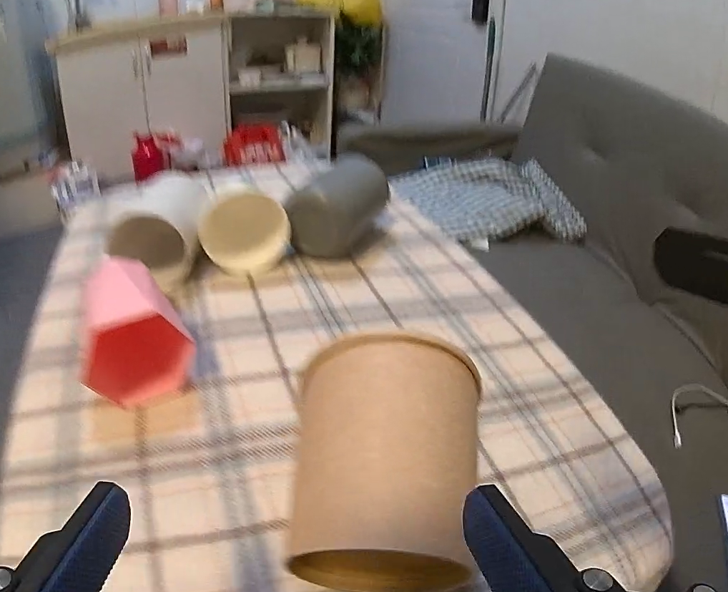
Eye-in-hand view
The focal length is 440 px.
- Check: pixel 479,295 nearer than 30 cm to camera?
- No
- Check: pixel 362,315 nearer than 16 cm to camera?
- No
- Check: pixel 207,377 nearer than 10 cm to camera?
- No
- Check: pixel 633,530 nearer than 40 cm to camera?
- Yes
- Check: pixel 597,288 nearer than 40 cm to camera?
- No
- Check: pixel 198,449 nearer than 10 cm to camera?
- No
